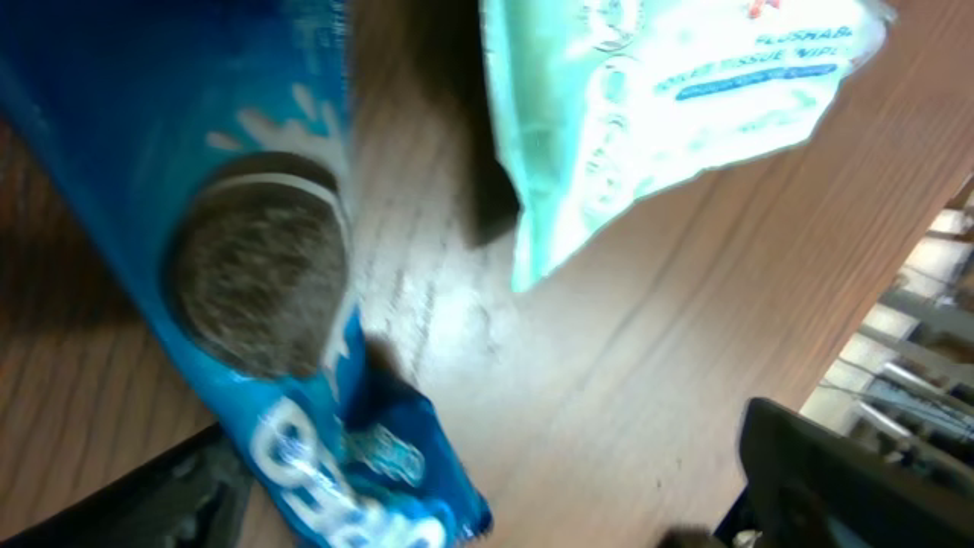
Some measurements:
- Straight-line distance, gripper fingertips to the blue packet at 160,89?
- Approx. 7.9 cm
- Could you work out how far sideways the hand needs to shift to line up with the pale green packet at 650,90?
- 4.0 cm right
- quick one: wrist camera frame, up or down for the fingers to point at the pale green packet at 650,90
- Up
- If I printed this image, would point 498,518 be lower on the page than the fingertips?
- Yes
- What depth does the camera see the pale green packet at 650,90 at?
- Approx. 11.7 cm
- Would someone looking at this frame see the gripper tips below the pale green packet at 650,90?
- Yes
